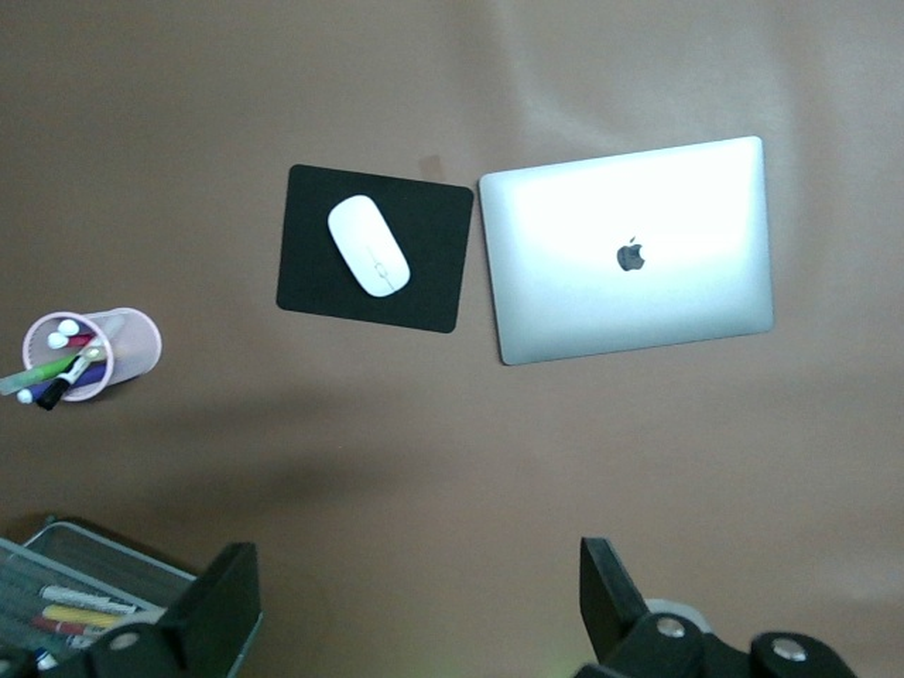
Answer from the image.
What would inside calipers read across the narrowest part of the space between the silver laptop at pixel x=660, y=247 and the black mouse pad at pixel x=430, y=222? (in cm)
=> 1.1
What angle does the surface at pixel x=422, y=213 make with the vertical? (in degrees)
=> 90
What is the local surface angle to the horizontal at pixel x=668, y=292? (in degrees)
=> 0
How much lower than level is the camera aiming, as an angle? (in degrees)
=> 82
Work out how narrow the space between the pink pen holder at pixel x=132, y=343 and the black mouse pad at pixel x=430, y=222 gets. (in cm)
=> 14.2
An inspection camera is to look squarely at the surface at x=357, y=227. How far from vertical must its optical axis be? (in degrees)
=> 6
